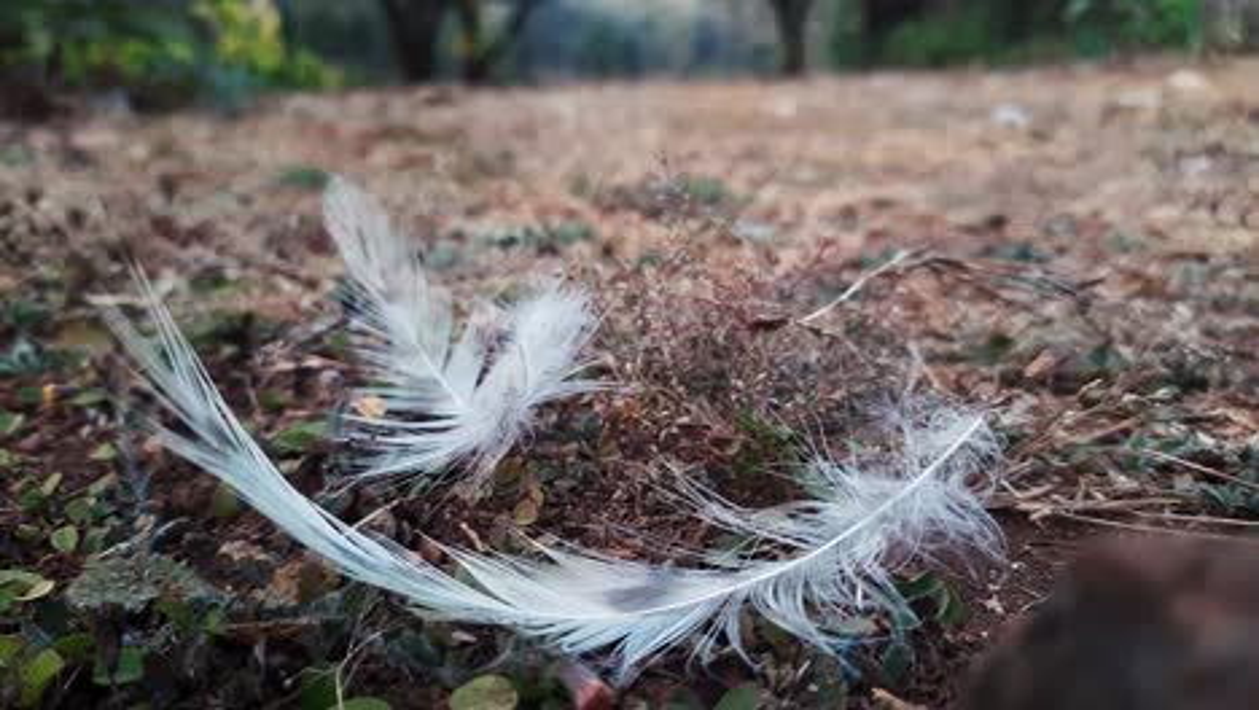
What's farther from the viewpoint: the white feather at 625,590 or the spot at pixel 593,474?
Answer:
spot at pixel 593,474
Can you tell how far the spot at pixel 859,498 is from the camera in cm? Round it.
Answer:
26
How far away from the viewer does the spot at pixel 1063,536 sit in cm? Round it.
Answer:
27
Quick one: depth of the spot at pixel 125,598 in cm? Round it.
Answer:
26
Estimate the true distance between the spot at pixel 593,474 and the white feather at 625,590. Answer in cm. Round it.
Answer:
4
